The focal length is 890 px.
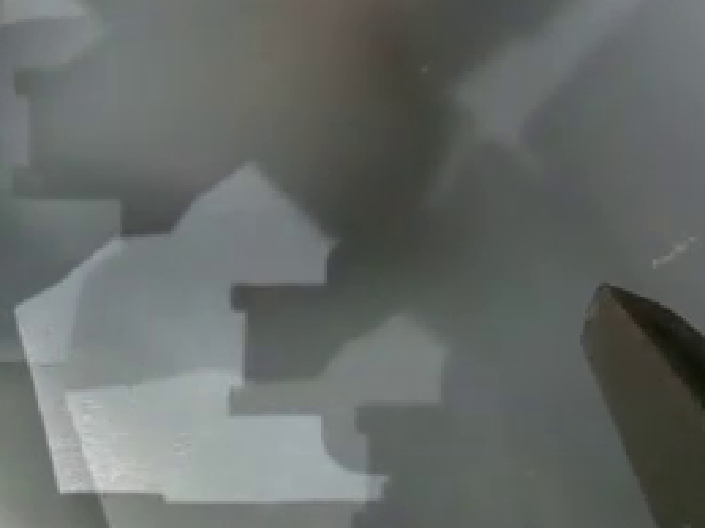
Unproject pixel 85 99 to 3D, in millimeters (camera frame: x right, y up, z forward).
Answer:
(-55, 34, 180)

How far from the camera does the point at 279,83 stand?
0.189 metres

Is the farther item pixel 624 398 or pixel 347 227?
pixel 347 227

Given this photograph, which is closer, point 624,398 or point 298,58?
point 624,398

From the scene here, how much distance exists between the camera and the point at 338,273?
0.580 ft

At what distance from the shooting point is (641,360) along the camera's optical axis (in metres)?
0.112

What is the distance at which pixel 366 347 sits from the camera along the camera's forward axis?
0.568 feet

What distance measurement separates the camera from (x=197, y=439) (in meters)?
0.160

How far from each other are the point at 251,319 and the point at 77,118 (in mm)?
55

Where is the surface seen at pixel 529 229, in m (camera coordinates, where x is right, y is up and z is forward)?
(0.035, 0.006, 0.189)

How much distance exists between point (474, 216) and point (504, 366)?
0.031 meters

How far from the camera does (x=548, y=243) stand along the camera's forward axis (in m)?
0.189

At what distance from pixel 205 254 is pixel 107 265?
0.063 feet

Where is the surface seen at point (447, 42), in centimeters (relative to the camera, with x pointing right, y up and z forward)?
(1.9, 4.6, 19.9)

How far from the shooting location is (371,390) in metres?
0.171

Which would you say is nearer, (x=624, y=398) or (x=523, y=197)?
(x=624, y=398)

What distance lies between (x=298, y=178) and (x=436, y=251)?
0.031 m

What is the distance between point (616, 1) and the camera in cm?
21.0

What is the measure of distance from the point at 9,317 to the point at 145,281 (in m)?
0.027

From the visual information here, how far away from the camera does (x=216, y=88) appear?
18.6 centimetres

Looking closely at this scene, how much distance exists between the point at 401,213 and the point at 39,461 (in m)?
0.086
